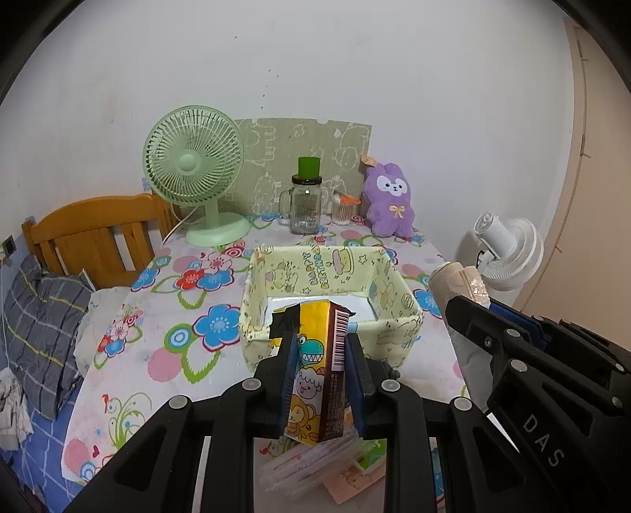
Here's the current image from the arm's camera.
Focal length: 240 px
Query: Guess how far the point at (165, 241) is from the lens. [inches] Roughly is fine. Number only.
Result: 21
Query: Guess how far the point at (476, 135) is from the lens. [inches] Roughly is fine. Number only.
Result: 23
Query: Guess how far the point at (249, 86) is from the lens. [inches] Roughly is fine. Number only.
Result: 19
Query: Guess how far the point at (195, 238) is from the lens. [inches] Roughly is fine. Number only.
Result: 21
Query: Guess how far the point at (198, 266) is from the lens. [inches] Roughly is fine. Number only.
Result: 18
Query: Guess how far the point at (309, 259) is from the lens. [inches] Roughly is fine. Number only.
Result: 14
